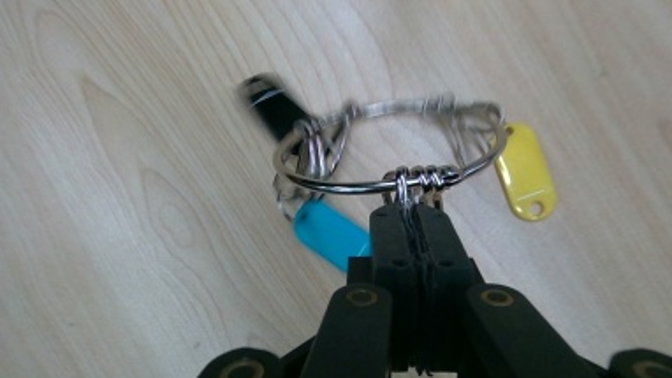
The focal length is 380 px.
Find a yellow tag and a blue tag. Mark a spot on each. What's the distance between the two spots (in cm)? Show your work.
Yellow tag: at (521, 167), depth ≈ 18.2 cm
Blue tag: at (328, 232), depth ≈ 18.0 cm
Gap in the image plane ≈ 9.7 cm
Depth gap = 18.2 - 18.0 = 0.2 cm
Distance = √(gap in the image plane² + depth gap²) = √(9.7² + 0.2²) = 9.7 cm
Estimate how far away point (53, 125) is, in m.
0.188
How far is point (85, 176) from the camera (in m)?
0.186
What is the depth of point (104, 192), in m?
0.186
